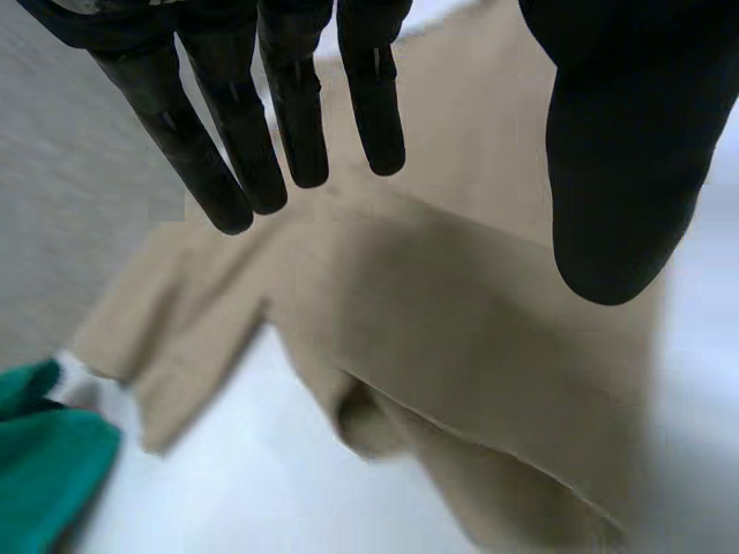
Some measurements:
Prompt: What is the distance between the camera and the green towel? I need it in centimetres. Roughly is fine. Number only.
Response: 35

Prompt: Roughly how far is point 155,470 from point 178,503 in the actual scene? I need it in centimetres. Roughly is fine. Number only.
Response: 5

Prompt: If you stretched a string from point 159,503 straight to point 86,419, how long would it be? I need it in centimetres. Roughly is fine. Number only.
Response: 13

